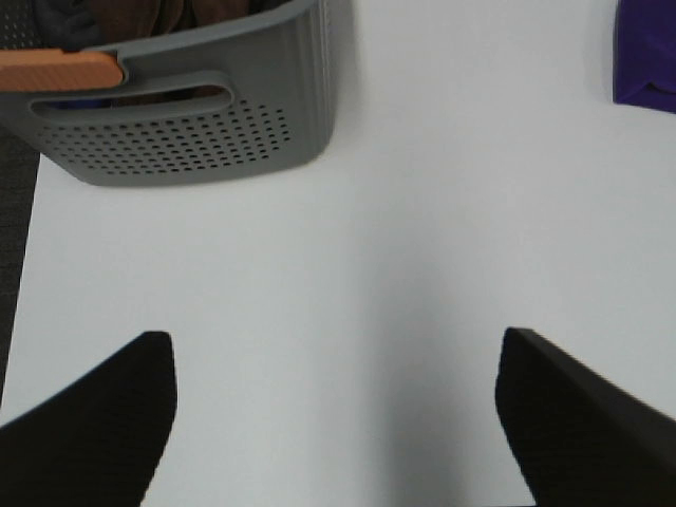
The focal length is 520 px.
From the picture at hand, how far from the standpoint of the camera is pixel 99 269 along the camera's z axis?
0.424 m

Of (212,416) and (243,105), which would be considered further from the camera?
(212,416)

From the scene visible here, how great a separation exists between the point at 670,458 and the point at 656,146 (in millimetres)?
439

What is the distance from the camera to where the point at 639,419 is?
0.081m

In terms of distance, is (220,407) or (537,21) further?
(537,21)

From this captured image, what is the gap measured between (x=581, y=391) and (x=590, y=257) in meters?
0.356

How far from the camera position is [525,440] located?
0.352ft

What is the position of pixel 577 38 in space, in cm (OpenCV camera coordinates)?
(21.6, -17.2, 47.2)

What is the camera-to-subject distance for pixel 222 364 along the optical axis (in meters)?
0.394

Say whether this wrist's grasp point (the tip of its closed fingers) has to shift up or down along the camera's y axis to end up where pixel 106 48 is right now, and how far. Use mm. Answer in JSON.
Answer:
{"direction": "up", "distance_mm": 118}

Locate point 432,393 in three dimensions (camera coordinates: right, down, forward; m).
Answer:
(0.070, 0.118, 0.380)

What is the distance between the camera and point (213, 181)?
0.431 m

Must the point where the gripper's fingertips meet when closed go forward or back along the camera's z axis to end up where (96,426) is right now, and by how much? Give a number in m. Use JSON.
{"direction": "back", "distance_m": 0.037}

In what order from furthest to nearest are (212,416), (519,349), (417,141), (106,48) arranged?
(417,141) > (212,416) > (106,48) > (519,349)

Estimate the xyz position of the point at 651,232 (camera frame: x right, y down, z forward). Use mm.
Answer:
(246, 2, 411)

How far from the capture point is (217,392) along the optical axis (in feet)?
1.270

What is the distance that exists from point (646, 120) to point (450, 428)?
303 millimetres

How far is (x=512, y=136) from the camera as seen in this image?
445 millimetres

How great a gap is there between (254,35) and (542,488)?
0.753ft

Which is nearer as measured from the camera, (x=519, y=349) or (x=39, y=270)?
(x=519, y=349)

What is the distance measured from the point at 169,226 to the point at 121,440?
0.357m

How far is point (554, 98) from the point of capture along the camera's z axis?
0.455m

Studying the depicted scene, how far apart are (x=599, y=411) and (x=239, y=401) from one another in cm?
33.6

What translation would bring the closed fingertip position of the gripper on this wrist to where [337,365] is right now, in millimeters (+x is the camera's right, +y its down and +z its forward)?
(1, 70, 269)

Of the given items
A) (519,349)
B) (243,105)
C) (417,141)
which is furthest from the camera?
(417,141)

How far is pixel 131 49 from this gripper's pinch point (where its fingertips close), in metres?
0.198

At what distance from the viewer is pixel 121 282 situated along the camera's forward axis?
41.9 cm
